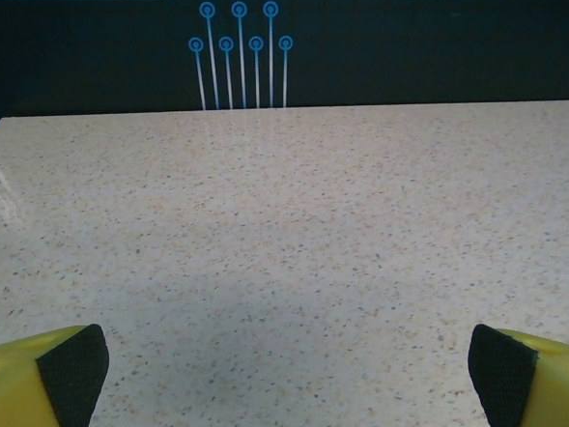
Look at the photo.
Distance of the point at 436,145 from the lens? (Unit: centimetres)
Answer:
46.0 cm
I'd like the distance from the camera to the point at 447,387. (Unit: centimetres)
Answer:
25.2 cm
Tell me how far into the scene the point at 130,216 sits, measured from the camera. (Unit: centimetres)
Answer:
36.2 cm
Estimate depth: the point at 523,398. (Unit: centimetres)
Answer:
7.7 cm
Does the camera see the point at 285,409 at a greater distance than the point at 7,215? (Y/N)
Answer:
N
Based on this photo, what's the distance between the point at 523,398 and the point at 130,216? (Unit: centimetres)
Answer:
34.8 cm
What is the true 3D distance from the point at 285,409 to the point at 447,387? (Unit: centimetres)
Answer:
11.0 cm
